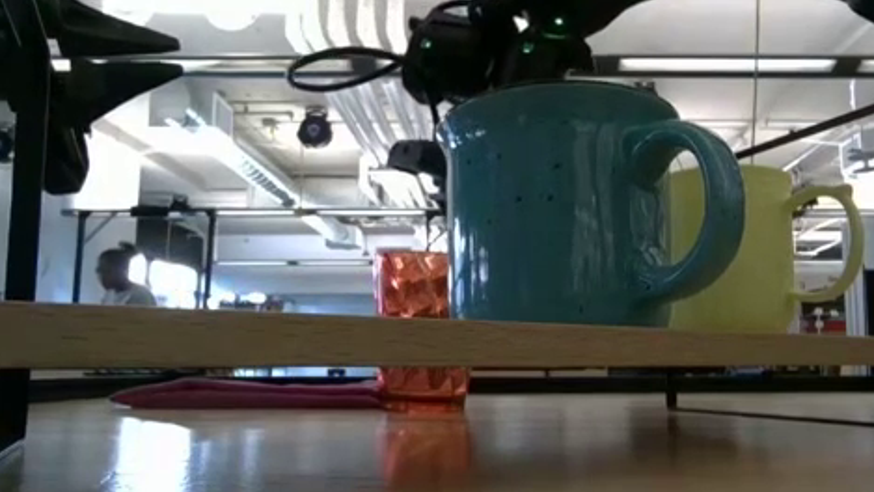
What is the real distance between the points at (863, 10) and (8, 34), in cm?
58.5
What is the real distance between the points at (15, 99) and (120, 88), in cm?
6.0
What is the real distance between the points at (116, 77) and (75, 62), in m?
0.033
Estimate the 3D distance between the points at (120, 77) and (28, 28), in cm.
5.5
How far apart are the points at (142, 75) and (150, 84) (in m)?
0.007
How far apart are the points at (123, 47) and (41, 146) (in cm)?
9.4
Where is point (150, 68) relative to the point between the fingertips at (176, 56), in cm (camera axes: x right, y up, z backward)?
-1.8, -0.9, 0.2
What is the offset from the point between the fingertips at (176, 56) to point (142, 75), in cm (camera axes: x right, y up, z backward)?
-1.9, -1.6, 0.8
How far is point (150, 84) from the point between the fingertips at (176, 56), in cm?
2.8
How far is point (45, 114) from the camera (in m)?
0.410
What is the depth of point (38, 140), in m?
0.426
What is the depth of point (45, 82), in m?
0.414
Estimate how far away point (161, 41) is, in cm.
42.3
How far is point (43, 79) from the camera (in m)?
0.412
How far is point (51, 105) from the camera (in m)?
0.410
